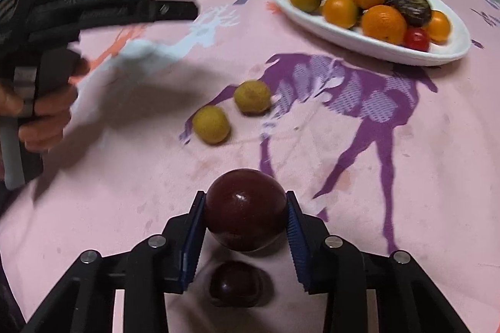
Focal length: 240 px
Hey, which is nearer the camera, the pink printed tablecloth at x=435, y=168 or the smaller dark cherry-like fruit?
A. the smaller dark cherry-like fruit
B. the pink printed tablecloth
A
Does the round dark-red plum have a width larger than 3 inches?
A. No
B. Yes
A
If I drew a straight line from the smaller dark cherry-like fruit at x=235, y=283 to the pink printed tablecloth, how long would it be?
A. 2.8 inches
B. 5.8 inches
B
